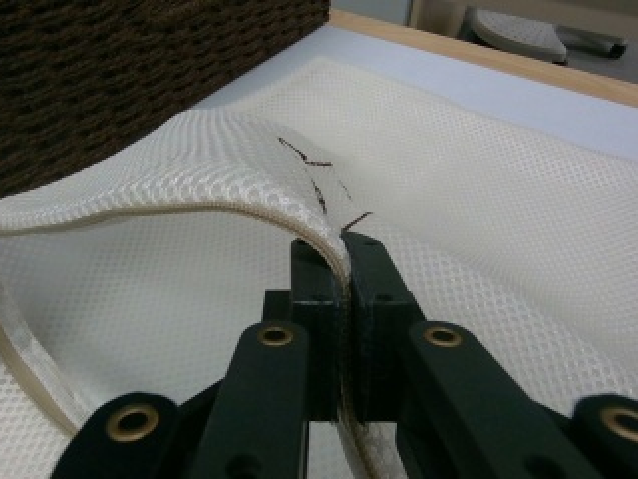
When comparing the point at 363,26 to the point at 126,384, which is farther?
the point at 363,26

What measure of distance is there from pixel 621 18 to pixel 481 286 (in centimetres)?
132.5

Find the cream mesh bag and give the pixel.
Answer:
(521, 222)

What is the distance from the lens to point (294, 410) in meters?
0.06

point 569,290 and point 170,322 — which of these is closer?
point 170,322

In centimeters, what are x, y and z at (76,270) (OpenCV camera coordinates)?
(-11.8, 1.5, 20.4)

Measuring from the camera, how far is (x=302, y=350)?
0.07 m

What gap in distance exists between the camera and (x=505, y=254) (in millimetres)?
227

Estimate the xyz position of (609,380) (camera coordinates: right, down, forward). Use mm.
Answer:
(105, 51, 162)

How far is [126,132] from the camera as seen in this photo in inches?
10.97

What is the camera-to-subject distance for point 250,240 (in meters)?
0.22

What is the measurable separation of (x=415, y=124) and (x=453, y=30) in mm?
1620

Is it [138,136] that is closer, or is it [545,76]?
[138,136]

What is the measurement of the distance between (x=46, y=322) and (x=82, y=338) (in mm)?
19

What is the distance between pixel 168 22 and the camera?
0.895ft

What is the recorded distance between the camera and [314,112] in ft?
1.03

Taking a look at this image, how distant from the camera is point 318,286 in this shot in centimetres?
8.6

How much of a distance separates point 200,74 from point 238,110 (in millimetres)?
39
